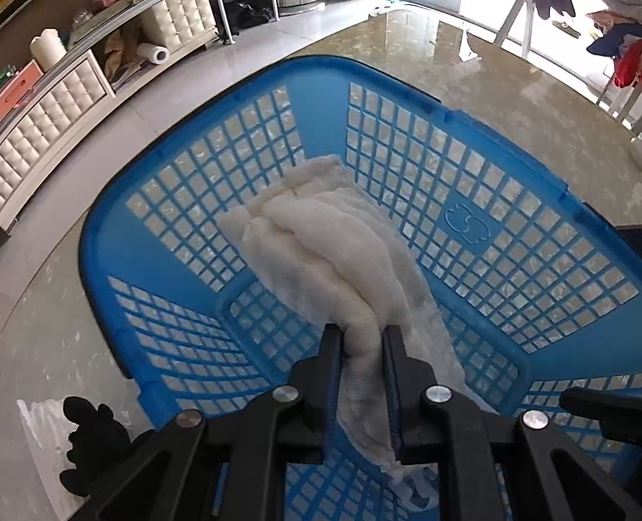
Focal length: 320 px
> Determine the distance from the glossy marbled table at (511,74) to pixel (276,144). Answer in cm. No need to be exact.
The distance of the glossy marbled table at (511,74) from pixel (276,144) is about 38 cm.
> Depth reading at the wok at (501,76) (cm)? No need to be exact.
No wok in view, so I can't say.
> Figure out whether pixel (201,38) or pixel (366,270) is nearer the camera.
Between pixel (366,270) and pixel (201,38), the one more in the foreground is pixel (366,270).
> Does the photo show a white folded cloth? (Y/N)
Y.
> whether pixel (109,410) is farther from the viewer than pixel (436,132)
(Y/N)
Y.
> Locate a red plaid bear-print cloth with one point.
This photo doesn't show any red plaid bear-print cloth.
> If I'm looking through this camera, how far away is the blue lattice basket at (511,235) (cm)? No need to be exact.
The camera sees the blue lattice basket at (511,235) at a depth of 14 cm.
